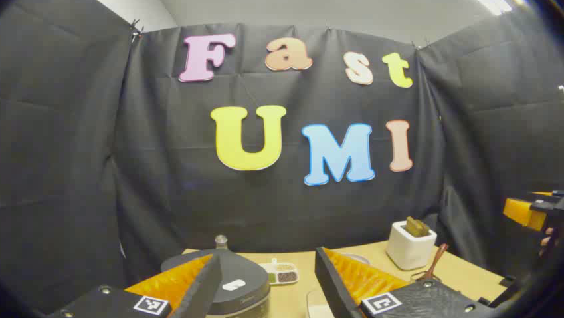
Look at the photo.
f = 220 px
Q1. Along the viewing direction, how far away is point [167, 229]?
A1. 91.3 cm.

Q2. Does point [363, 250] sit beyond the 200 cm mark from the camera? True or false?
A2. False.

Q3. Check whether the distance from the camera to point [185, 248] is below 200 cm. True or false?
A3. True.

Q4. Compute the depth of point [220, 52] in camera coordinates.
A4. 94.8 cm.

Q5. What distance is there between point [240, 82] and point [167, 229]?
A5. 92.3 cm.

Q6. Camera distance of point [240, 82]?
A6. 95.3 cm.

